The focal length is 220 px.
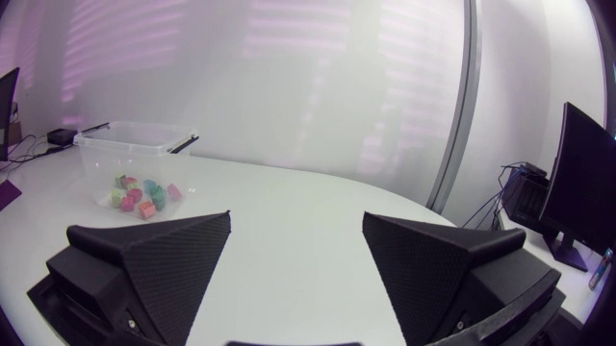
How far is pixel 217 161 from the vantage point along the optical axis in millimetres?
764

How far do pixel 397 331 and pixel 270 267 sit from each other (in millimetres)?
241

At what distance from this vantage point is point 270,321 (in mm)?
243

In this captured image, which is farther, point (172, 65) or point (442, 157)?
point (442, 157)

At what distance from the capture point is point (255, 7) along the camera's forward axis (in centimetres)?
63.5

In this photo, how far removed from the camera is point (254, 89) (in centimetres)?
73.6

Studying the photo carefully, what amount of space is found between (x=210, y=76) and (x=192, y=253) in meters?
0.784

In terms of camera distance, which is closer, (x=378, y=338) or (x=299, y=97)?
(x=378, y=338)

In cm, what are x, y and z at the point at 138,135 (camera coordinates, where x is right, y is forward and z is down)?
(-42.5, 46.2, -6.9)

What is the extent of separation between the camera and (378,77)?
0.736 m

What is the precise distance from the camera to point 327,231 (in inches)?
18.81

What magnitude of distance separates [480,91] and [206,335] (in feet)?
4.126

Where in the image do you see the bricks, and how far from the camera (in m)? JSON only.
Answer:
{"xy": [136, 195], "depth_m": 0.353}

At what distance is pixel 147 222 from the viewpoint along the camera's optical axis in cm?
37.6

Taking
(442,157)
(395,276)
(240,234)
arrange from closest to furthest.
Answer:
(395,276) < (240,234) < (442,157)

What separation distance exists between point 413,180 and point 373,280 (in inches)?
26.13

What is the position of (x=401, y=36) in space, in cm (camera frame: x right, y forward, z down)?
(39.8, 68.1, -49.0)

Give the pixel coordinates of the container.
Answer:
(108,140)

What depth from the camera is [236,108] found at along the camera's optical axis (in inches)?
29.68
